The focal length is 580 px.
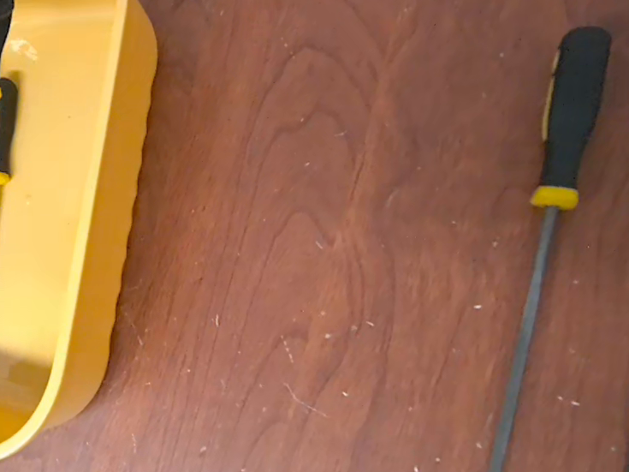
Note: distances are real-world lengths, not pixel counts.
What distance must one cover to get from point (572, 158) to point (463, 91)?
0.155 ft

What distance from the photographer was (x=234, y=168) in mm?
286

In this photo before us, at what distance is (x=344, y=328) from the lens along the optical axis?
0.873 feet

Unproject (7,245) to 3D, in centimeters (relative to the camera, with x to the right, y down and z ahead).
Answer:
(-17.2, 0.6, 29.8)

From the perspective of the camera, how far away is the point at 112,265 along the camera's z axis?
0.260 m

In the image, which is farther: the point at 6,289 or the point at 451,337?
the point at 6,289

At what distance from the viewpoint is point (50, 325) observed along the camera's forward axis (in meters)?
0.286

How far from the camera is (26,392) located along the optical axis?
281 mm

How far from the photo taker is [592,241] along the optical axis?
0.261 meters

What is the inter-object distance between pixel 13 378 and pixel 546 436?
23.7 cm

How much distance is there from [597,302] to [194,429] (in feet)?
0.521

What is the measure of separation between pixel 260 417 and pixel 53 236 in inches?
5.51

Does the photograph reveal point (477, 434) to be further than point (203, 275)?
No

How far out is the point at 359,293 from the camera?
0.268 meters

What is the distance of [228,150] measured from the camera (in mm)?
288

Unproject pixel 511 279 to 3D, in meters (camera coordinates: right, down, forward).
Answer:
(0.067, 0.015, 0.262)

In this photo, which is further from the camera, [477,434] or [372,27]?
[372,27]

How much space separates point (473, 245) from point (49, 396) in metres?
0.177

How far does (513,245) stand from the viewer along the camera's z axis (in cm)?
26.4

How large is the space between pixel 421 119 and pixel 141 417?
177 mm

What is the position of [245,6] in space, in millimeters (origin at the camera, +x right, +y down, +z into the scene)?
(-35, -108, 298)
